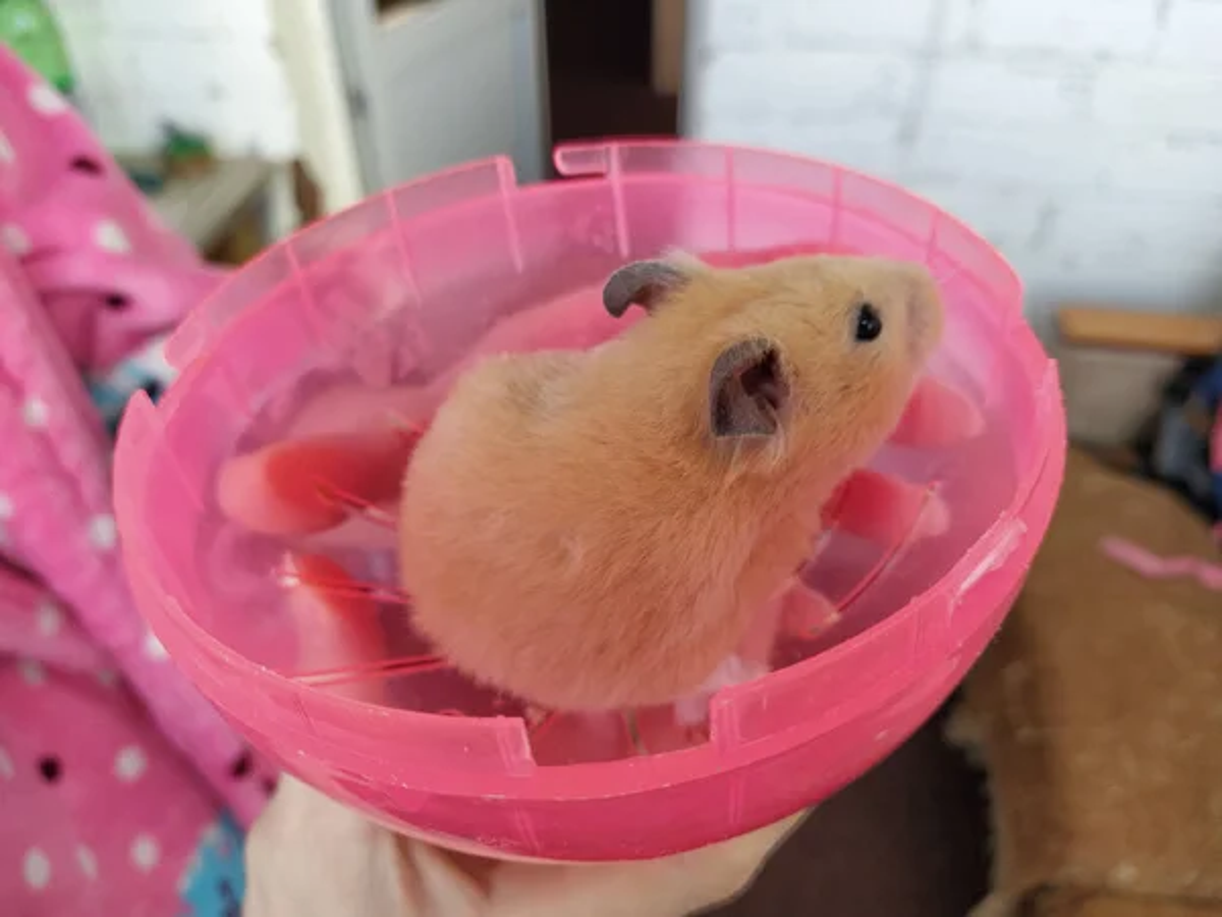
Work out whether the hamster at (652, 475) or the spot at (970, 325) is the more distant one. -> the spot at (970, 325)
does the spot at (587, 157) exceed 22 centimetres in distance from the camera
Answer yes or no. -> yes
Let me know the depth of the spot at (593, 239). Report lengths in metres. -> 0.363 metres
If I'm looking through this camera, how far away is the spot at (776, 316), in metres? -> 0.293 metres
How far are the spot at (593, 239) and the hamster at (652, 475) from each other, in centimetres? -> 9.4 centimetres
